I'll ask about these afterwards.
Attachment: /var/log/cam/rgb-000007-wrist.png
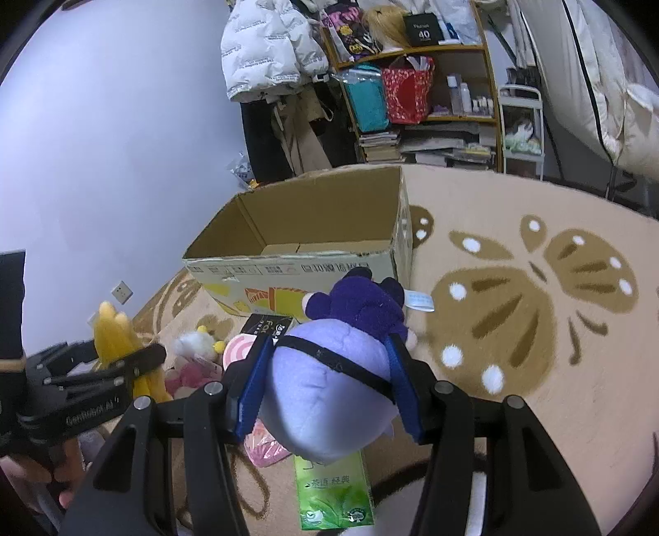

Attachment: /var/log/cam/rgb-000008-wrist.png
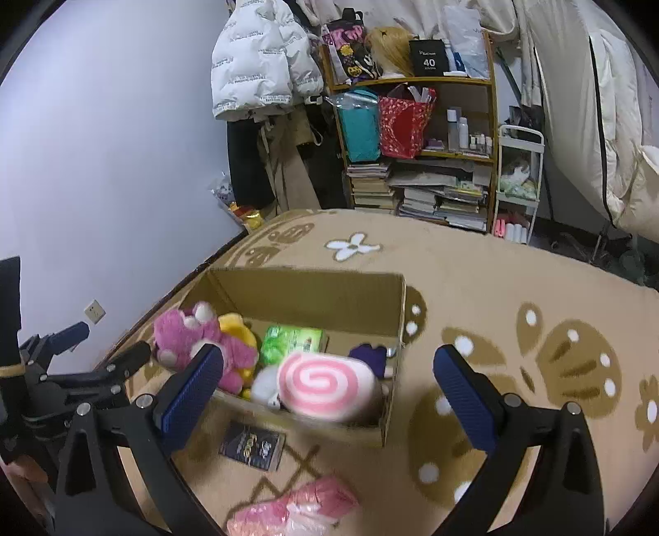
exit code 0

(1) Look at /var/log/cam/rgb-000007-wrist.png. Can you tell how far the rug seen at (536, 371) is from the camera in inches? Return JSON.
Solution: {"result_in": 6.3}
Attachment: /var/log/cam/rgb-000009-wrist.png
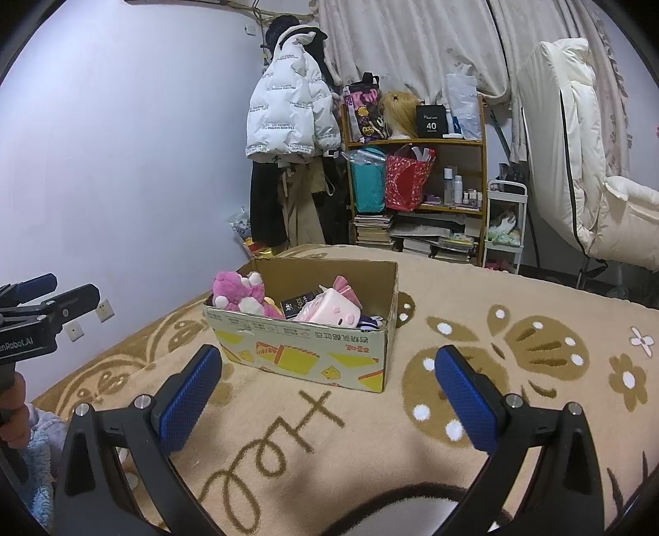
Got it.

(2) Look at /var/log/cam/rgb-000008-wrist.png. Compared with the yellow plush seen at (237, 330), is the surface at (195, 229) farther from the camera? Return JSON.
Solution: {"result": true}
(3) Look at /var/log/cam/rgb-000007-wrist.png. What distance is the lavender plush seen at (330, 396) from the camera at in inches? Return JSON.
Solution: {"result_in": 3.5}
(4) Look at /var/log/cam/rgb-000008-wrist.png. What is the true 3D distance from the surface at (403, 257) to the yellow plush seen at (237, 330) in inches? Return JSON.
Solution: {"result_in": 11.5}
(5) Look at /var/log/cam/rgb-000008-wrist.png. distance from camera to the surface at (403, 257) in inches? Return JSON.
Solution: {"result_in": 16.8}
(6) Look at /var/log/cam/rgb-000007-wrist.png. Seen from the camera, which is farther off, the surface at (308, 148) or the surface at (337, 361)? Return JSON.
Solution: {"result": "surface at (308, 148)"}
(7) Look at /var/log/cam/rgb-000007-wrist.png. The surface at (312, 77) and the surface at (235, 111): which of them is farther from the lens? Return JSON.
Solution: {"result": "surface at (235, 111)"}
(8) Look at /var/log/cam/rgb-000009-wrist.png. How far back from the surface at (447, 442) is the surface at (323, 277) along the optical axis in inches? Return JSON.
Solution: {"result_in": 7.5}
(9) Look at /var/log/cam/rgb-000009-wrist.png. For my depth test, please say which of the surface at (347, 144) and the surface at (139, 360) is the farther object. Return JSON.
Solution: {"result": "surface at (347, 144)"}
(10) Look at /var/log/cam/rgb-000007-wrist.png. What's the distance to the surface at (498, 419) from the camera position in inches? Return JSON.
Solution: {"result_in": 2.3}
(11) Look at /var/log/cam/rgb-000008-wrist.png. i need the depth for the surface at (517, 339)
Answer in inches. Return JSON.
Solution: {"result_in": 10.1}
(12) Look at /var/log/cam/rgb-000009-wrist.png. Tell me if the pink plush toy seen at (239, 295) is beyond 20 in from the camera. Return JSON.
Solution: {"result": false}
